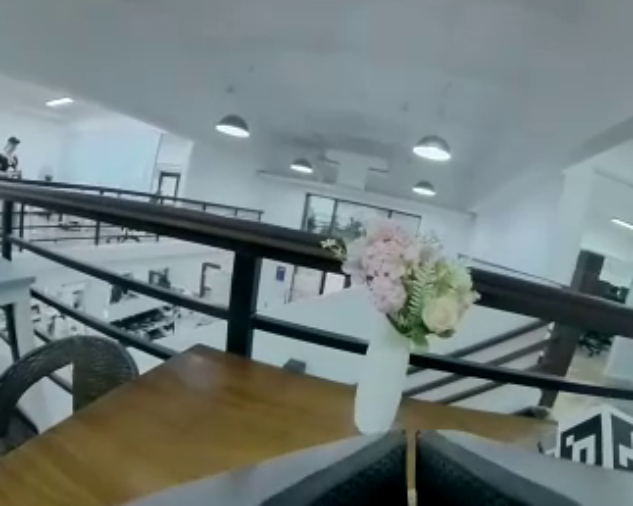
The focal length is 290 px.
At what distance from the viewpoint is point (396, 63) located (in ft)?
11.356

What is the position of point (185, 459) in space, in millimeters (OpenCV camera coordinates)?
(-186, 258, 337)

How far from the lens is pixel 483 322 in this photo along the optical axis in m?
1.820

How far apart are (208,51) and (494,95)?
4.009m

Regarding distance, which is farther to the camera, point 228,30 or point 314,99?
point 314,99

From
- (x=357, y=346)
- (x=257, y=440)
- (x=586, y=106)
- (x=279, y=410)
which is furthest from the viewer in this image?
(x=586, y=106)

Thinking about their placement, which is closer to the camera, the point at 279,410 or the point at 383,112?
the point at 279,410

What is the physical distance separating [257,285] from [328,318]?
5.003 feet

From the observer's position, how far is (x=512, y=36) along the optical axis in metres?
2.244

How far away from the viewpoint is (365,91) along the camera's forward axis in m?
4.277

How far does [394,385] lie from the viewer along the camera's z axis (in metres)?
0.410

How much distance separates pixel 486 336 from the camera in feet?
5.911

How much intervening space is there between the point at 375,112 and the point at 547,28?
3.062 metres

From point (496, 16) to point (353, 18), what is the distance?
1.511m

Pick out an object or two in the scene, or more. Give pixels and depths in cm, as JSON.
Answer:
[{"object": "vase", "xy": [381, 373], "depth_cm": 40.7}]

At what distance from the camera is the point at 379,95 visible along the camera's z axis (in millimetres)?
4269

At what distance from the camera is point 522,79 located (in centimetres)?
275.7

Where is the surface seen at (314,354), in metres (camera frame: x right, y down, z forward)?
(-0.036, 0.774, 2.245)
